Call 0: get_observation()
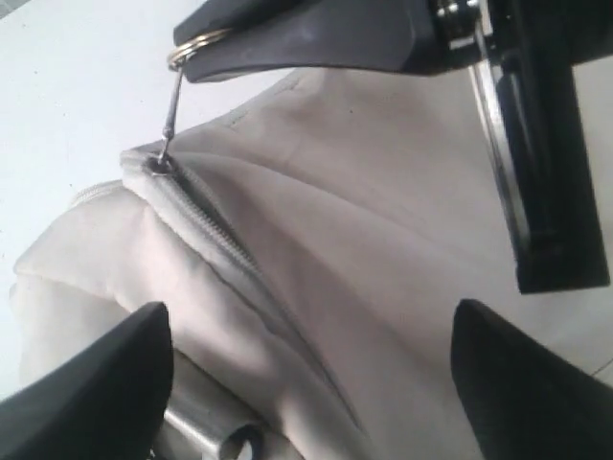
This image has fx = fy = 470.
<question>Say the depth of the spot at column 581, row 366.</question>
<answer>Close to 23.4 centimetres.</answer>
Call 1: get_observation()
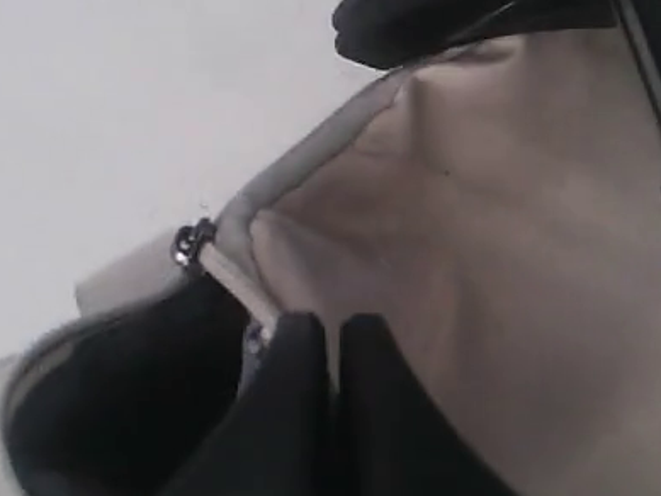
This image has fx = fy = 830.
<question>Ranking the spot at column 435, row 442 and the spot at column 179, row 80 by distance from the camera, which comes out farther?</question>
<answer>I'd go with the spot at column 179, row 80.</answer>
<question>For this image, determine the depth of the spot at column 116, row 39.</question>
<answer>Its depth is about 49.3 centimetres.</answer>
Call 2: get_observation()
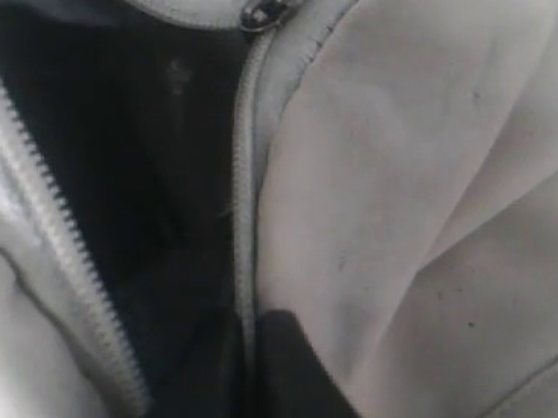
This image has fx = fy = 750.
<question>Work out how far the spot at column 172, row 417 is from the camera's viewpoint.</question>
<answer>Depth: 8.6 centimetres.</answer>
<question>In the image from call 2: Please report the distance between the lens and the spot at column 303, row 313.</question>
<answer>Close to 12.8 centimetres.</answer>
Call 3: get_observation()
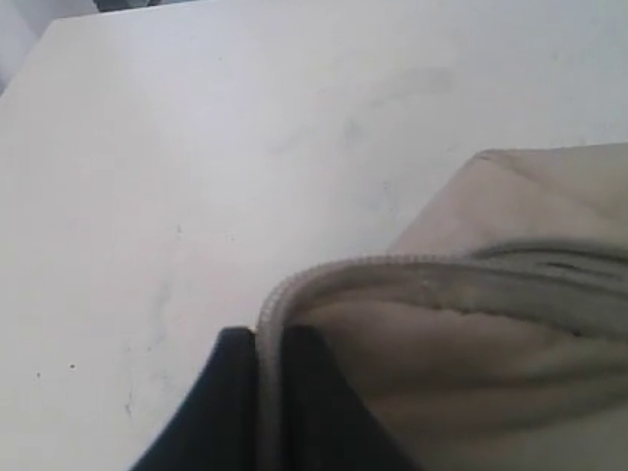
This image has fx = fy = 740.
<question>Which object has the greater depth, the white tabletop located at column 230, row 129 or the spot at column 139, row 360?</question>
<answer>The white tabletop located at column 230, row 129 is deeper.</answer>
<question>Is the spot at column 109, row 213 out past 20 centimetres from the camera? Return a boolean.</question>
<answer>True</answer>
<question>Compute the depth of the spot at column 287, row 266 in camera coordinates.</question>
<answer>It's 44.8 centimetres away.</answer>
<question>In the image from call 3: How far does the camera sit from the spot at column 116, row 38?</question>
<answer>Around 72.1 centimetres.</answer>
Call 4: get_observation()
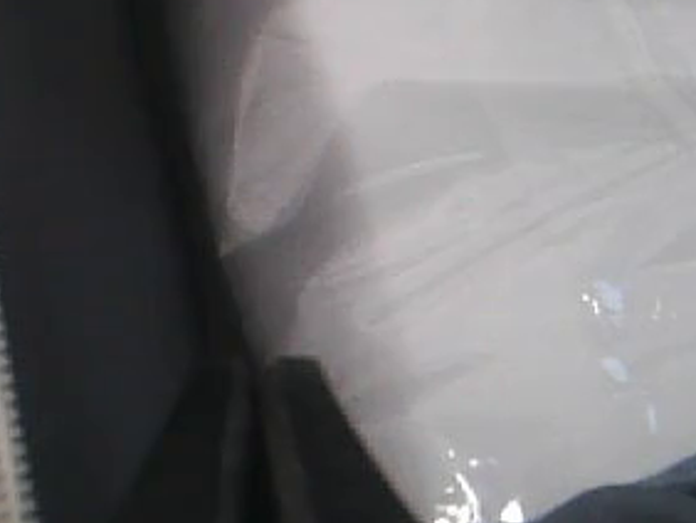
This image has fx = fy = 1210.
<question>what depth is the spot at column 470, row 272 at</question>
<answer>The camera is 20.1 centimetres from the spot at column 470, row 272.</answer>
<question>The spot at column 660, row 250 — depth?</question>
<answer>It's 19.9 centimetres away.</answer>
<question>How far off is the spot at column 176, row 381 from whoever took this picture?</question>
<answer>The spot at column 176, row 381 sits about 18.4 centimetres away.</answer>
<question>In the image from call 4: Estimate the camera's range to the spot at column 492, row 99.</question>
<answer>Roughly 21.7 centimetres.</answer>
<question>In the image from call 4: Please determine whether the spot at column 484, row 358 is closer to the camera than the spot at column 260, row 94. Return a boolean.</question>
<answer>True</answer>
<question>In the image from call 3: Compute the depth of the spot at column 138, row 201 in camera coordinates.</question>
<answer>It's 53.4 centimetres away.</answer>
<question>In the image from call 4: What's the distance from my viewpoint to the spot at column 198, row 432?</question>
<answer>That's 10.0 centimetres.</answer>
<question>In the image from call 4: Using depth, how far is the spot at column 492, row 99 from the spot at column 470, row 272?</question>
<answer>Just about 3.5 centimetres.</answer>
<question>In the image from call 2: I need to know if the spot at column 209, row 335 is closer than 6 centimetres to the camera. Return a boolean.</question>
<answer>False</answer>
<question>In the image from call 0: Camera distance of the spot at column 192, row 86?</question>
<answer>About 44.3 centimetres from the camera.</answer>
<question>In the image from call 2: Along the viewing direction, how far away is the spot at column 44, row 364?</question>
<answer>I'd say 9.7 centimetres.</answer>
